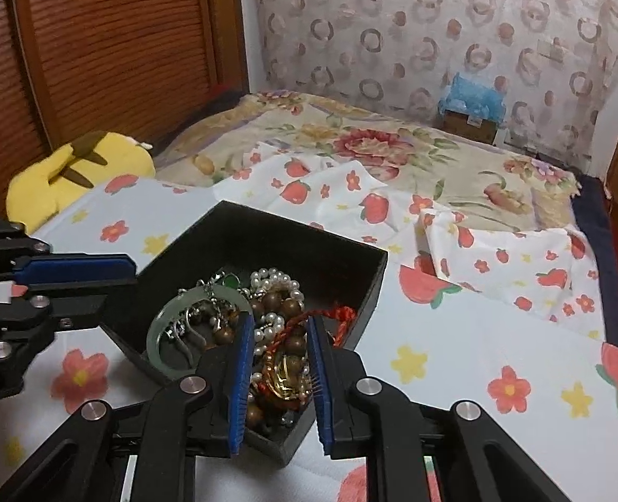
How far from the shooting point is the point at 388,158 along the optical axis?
0.987 m

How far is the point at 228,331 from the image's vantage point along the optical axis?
194mm

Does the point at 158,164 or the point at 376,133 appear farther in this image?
the point at 376,133

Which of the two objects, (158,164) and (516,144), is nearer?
(158,164)

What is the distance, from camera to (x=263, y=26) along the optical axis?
179.8 centimetres

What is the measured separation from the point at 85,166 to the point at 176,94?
23.27 inches

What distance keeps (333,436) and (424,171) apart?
98.1 centimetres

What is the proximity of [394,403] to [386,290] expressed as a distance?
0.174 meters

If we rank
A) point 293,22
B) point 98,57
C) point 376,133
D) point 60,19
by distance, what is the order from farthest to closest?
1. point 293,22
2. point 376,133
3. point 98,57
4. point 60,19

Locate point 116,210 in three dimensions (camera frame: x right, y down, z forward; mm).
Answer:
(-224, -46, 331)

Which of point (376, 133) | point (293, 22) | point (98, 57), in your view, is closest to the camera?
point (98, 57)

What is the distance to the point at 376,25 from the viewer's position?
1.531 metres

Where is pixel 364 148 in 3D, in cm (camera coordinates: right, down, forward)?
(18.7, -33.8, 103.8)

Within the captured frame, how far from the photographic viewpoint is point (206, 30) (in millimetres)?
989

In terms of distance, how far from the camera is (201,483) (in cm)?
14.2

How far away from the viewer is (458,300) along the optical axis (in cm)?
23.3

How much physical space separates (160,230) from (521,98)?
1940 millimetres

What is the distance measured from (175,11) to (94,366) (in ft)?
3.807

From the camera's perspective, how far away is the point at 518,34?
1.192 metres

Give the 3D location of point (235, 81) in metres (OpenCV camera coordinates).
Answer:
(-0.470, -1.132, 1.923)

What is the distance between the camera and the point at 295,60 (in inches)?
74.42

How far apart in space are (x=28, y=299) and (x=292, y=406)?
0.135 meters

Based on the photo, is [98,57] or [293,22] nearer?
[98,57]
